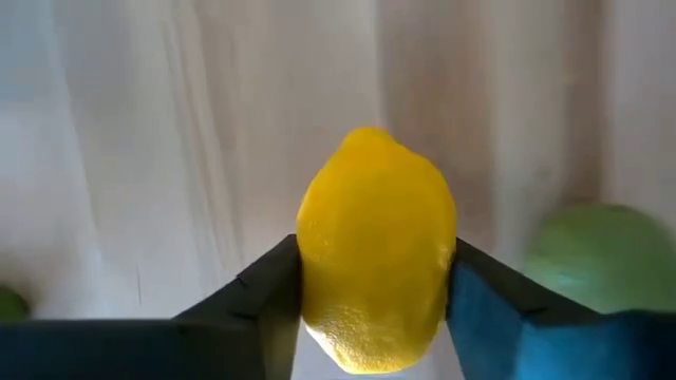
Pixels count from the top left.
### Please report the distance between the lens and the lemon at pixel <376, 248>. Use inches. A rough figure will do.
approx. 3 inches

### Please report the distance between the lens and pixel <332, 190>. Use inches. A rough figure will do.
approx. 3 inches

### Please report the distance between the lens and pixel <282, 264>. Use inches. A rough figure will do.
approx. 3 inches

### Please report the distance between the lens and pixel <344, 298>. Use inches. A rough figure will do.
approx. 3 inches

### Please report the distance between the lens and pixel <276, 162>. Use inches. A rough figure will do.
approx. 6 inches

